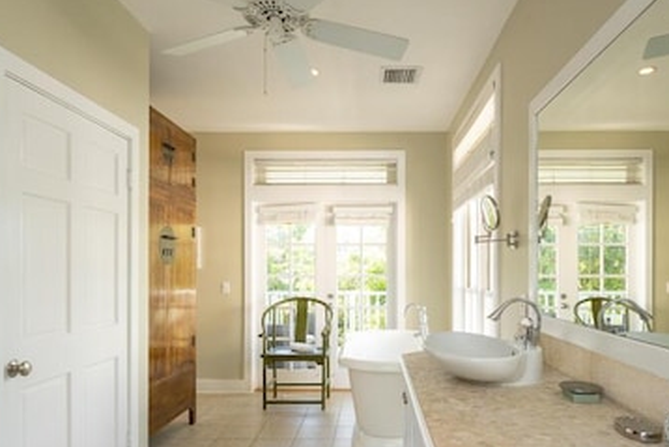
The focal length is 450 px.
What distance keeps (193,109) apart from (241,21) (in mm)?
1547

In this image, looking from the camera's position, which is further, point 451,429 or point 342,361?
point 342,361

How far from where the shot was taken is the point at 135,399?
2568mm

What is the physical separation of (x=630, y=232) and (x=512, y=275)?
1007mm

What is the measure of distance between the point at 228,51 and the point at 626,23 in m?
2.39

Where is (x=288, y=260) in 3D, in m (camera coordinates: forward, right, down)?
(4.78, -0.45, 0.43)

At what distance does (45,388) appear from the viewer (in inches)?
75.2

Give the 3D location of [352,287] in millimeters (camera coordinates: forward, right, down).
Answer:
(4672, 214, 698)

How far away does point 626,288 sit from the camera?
1.32 m

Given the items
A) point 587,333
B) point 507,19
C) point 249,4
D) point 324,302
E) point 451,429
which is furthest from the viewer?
point 324,302

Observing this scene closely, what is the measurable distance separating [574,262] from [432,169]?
123 inches

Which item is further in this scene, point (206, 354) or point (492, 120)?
point (206, 354)

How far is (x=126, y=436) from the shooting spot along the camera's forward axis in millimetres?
2458

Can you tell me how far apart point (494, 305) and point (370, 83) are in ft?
6.26

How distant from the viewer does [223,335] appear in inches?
183

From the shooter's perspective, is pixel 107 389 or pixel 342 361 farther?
pixel 342 361

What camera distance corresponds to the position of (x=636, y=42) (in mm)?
1286

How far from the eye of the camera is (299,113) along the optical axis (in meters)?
4.24

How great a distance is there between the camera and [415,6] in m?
2.54

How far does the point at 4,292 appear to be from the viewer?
1729 millimetres

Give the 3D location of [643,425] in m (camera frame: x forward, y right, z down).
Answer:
(0.99, 0.76, 0.50)

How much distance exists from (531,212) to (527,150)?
1.00ft

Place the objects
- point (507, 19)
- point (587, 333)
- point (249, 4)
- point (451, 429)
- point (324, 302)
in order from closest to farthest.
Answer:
point (451, 429) → point (587, 333) → point (249, 4) → point (507, 19) → point (324, 302)
